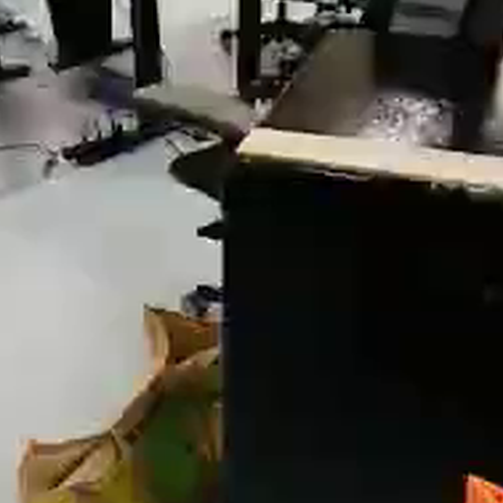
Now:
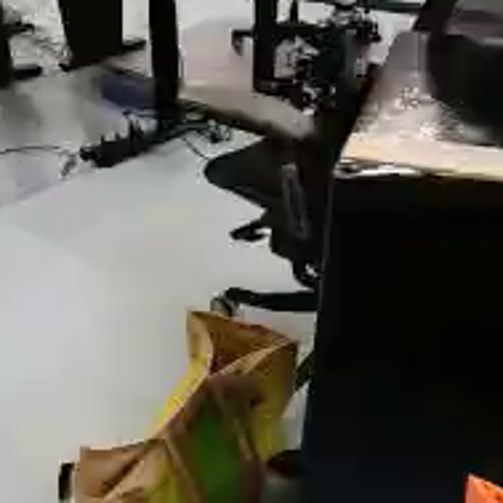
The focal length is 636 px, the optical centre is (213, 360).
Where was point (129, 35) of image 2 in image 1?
[118, 35]
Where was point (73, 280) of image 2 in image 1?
[49, 278]
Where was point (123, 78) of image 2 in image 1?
[112, 77]
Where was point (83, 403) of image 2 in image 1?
[52, 399]
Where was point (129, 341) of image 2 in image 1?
[101, 339]
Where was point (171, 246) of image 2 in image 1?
[149, 244]
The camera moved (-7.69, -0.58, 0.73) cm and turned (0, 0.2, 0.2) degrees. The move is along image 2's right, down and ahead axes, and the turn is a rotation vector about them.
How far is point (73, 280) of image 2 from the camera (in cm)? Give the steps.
In image 1: (49, 278)
Lens distortion: small
With the camera's turn undone = (49, 278) rotated by (0, -0.2, -0.2) degrees = (46, 279)
Disparity in x = 46 - 73 = -27 px
Pixels from centre = 46 - 213 = -167 px
Depth = (focal length * move right - pixels from centre * move ahead) / disparity = (636 * (-7.69) - (-167) * 0.73) / (-27) = (-4890.84 - (-121.91)) / (-27) = -4768.93 / (-27) = 176.6 cm
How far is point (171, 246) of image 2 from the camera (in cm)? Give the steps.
In image 1: (149, 244)
Lens distortion: small
With the camera's turn undone = (149, 244) rotated by (0, -0.2, -0.2) degrees = (146, 244)
Disparity in x = 146 - 171 = -25 px
Pixels from centre = 146 - 213 = -67 px
Depth = (focal length * move right - pixels from centre * move ahead) / disparity = (636 * (-7.69) - (-67) * 0.73) / (-25) = (-4890.84 - (-48.91)) / (-25) = -4841.93 / (-25) = 193.7 cm
